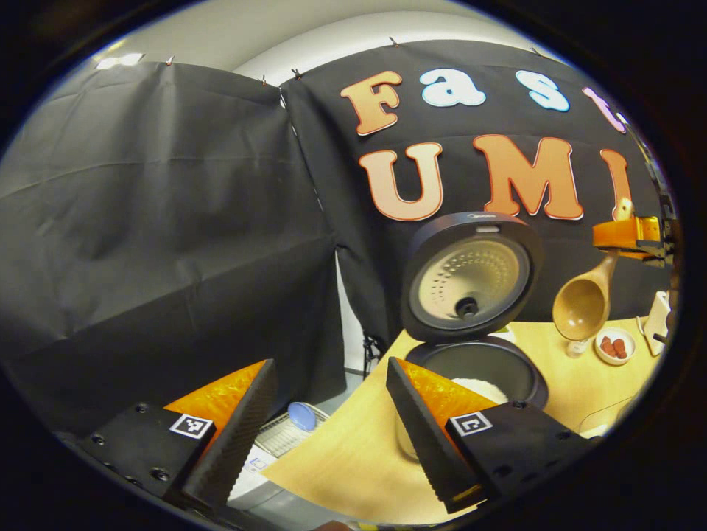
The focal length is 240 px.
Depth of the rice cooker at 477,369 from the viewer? 393 millimetres
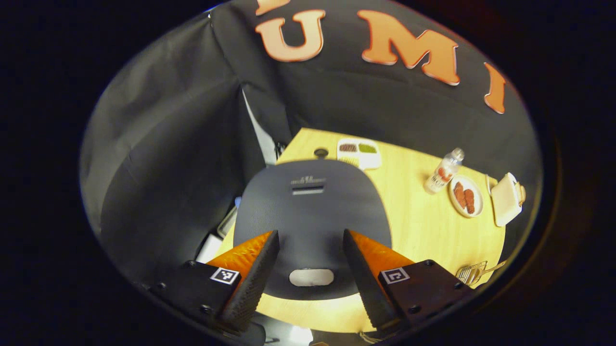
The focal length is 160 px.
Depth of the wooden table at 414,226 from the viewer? 345 millimetres
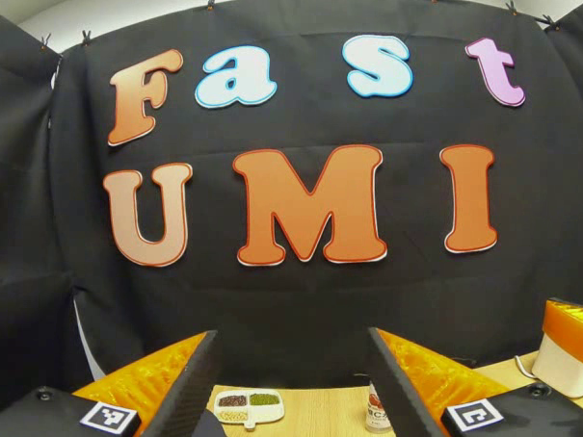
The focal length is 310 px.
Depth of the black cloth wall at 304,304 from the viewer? 743 millimetres
